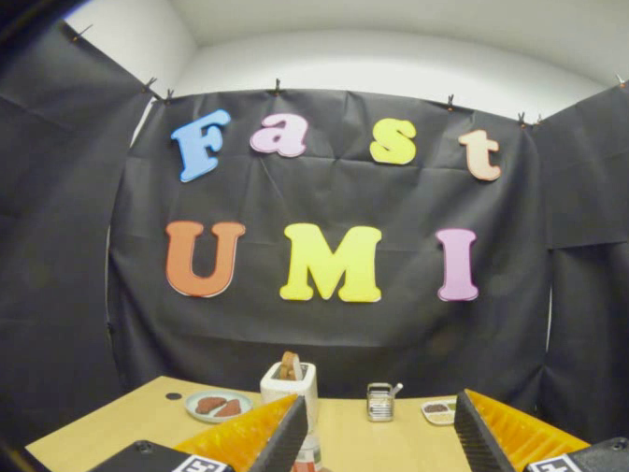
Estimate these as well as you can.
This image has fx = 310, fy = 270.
Input: Estimate, in the real 3D scene, the distance from the bottle at pixel [307, 464] to the spot at [407, 292].
1) 28.6 in 2) 19.1 in
Output: 1
Input: How much distance lies between the spot at [437, 75] and the spot at [601, 432], point to point?
1) 20.6 in 2) 153.0 in 3) 78.5 in 4) 40.3 in
Output: 3
Input: Depth-wise, the bottle at pixel [307, 464] or the spot at [143, 209]: which comes first?
1) the spot at [143, 209] 2) the bottle at pixel [307, 464]
Output: 2
Input: Okay, the spot at [143, 326] versus the spot at [437, 75]: which one's closer to the camera?
1) the spot at [143, 326] 2) the spot at [437, 75]
Output: 1
Input: For this image, determine the depth of the spot at [407, 292].
1) 7.2 in 2) 22.2 in 3) 12.7 in 4) 38.9 in
Output: 4
